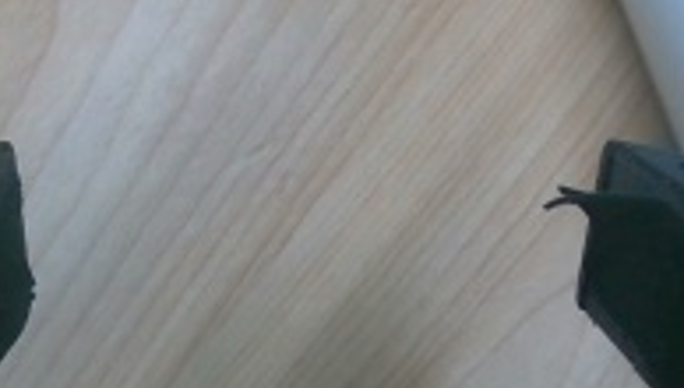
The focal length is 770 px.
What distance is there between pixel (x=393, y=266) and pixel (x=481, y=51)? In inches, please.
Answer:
about 1.9 in
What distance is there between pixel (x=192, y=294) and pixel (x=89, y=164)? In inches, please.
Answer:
about 1.3 in
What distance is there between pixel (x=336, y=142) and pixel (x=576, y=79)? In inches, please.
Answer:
about 2.0 in
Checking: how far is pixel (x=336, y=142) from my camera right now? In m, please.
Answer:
about 0.151 m
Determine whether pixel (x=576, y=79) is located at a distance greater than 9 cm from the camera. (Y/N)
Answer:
Y
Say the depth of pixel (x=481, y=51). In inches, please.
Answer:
about 6.3 in
